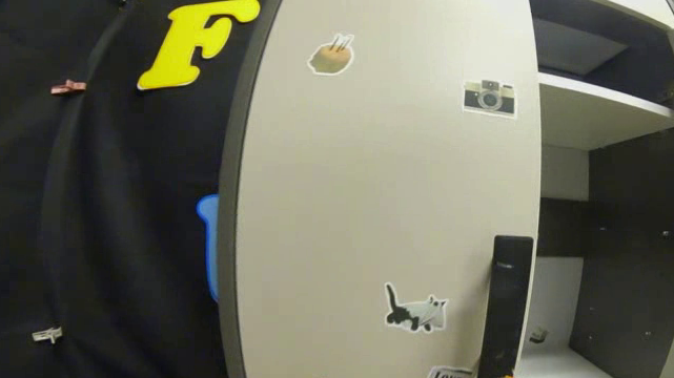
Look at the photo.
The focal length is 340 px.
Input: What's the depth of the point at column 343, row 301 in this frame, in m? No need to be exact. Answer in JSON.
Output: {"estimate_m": 0.25}
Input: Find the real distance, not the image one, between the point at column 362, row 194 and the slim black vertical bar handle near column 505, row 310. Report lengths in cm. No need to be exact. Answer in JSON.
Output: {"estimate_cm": 15}
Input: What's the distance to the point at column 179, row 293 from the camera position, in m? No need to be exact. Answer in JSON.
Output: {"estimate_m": 0.69}
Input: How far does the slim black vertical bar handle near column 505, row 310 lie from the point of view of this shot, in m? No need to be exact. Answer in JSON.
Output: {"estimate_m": 0.20}
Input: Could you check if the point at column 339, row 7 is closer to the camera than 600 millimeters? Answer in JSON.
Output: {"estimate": true}
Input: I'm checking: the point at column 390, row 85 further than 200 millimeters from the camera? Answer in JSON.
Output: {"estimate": true}
